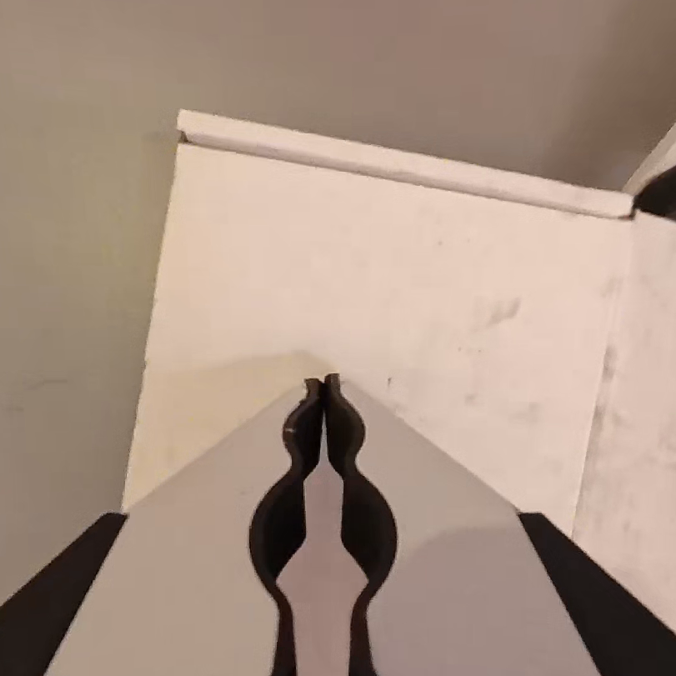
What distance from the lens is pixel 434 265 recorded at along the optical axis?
0.157m

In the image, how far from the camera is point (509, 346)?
0.506ft

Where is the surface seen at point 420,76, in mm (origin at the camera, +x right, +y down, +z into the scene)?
(24, -74, 220)

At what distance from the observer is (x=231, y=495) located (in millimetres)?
98

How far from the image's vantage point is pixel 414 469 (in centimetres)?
10.5

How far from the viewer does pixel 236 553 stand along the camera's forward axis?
0.280 feet

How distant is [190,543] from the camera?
0.287 ft

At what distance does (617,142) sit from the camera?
0.216 metres

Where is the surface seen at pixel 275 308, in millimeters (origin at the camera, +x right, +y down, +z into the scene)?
(-14, -4, 156)

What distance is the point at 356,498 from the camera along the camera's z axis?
0.343 ft

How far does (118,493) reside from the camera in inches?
7.96
